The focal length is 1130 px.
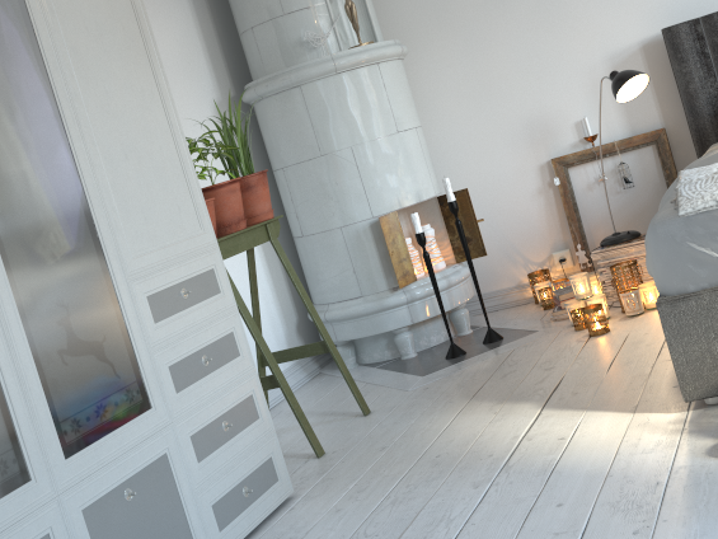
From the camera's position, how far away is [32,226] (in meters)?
3.43

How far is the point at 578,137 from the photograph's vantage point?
5.14 meters

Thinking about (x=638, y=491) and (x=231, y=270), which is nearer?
(x=638, y=491)

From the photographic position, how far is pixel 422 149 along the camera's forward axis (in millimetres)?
4964

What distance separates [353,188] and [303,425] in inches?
54.4

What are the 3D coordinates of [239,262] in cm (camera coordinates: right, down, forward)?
(-52, -3, 487)

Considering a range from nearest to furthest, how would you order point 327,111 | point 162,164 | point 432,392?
point 162,164 < point 432,392 < point 327,111

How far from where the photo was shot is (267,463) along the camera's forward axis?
3.27 meters

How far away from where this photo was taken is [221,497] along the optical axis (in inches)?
119

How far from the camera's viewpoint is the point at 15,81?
3.66 m

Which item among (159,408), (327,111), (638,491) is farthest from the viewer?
(327,111)

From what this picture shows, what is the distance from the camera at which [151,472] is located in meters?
2.77

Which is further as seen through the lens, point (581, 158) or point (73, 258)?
point (581, 158)

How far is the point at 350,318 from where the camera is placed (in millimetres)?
4862

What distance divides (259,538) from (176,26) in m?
2.56

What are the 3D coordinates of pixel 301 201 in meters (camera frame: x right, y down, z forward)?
(-0.25, -0.30, 4.89)

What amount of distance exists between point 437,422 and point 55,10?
5.81 feet

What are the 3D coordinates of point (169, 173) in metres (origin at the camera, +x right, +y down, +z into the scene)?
(-0.53, -0.27, 3.14)

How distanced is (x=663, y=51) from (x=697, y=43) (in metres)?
0.23

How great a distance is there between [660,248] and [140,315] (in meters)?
1.36

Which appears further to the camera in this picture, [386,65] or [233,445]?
[386,65]

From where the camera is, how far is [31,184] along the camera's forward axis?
348 centimetres

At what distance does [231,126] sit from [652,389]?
1.75 metres
